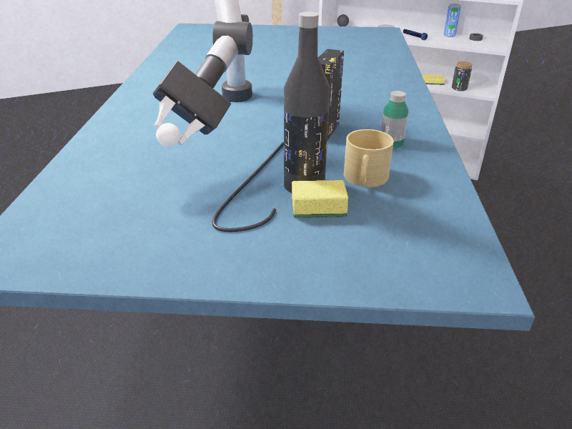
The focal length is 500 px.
Could you estimate how much farther the spot at x=450, y=32 is from the camera than the bottle located at x=306, y=109 (cm)?
About 144.5 cm
Could you estimate how much farther the spot at x=36, y=345 is from the camera than the sponge located at x=319, y=199 (cm)?
About 75.9 cm
Could you estimate how much farther the spot at x=36, y=344 is from the camera than the ball located at x=168, y=134 (cm)?
About 75.1 cm
I'd like the distance from the camera to the spot at x=228, y=58. Measure in cm.
About 91.8 cm
Depth of the spot at x=307, y=169 from the viewer (cm)?
About 87.2 cm
Is the separation between the spot at x=192, y=173 and the camera under 40 cm?
Nope
What's the depth of the spot at x=330, y=164 in this frame (cm)?
About 99.5 cm
how far is the ball located at x=168, y=134 from the sponge located at x=319, y=199 in real life
Measure in cm.
About 27.1 cm
